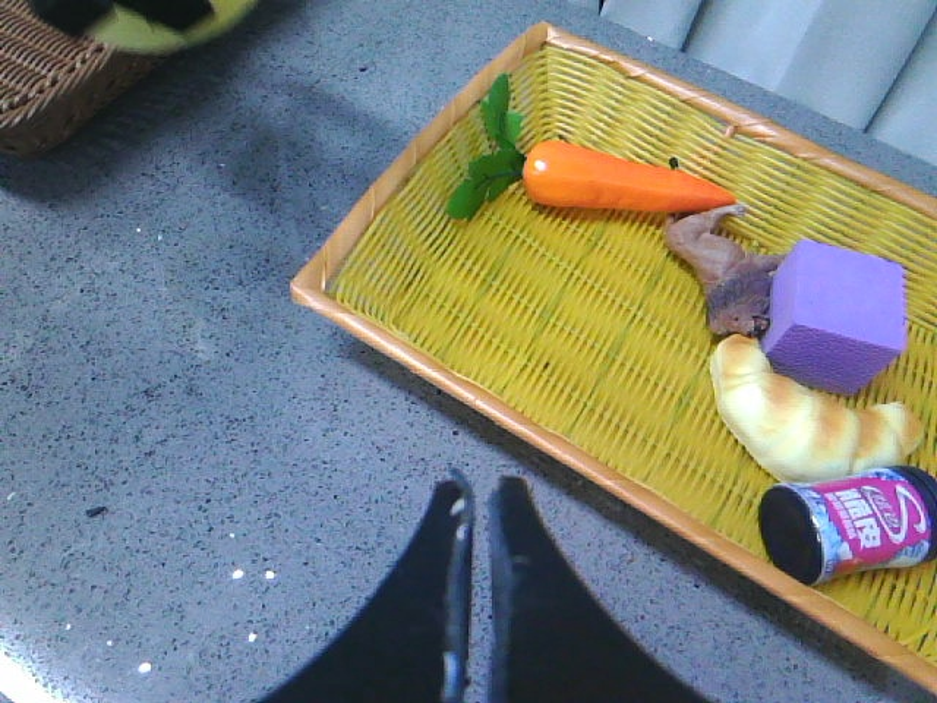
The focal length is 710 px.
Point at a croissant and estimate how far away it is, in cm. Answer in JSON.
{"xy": [798, 432], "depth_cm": 37.5}
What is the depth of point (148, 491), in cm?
36.1
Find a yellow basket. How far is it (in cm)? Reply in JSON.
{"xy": [558, 321], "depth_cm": 43.9}
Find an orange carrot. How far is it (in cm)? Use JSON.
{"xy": [564, 175], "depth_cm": 45.6}
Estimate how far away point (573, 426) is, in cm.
39.9
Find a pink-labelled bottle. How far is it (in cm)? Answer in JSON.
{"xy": [867, 520], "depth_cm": 33.8}
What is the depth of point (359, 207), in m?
0.390
